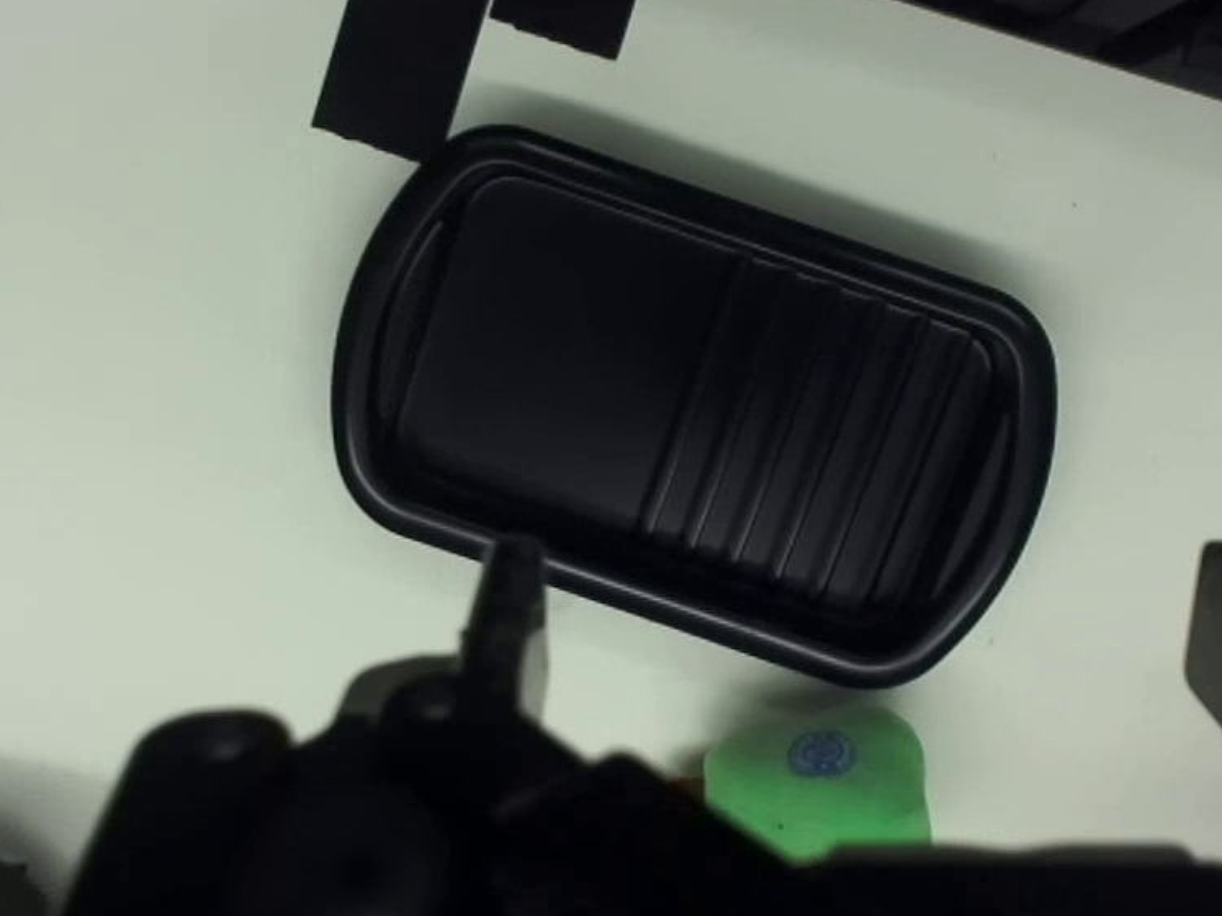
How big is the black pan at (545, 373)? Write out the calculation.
Real size ~ 26.4 cm
Edge pixels: (347, 292), (1033, 527)
Size in pixels = sqrt((1033 - 347)**2 + (527 - 292)**2) = 725 px
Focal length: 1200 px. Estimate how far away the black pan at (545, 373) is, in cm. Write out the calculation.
Distance = focal length * real size / size in pixels = 1200 * 26.4 / 725 = 43.7 cm
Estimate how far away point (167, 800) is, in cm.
9.9
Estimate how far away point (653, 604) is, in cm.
45.5
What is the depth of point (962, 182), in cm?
45.0
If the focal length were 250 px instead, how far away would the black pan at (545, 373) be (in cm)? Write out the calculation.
Distance = focal length * real size / size in pixels = 250 * 26.4 / 725 = 9.1 cm
